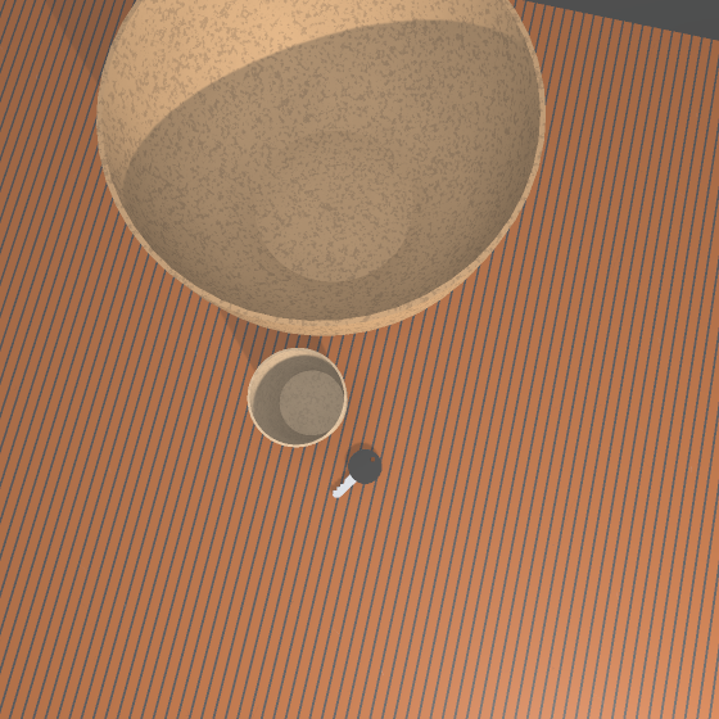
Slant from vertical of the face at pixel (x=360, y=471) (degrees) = 90
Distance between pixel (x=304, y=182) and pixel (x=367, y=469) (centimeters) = 24
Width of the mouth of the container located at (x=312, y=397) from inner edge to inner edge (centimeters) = 6
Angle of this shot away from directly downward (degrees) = 7
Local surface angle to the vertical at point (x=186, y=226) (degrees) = 29
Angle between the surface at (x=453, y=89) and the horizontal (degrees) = 63
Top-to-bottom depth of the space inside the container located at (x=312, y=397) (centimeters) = 9
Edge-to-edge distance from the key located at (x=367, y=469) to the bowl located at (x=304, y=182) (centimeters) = 10
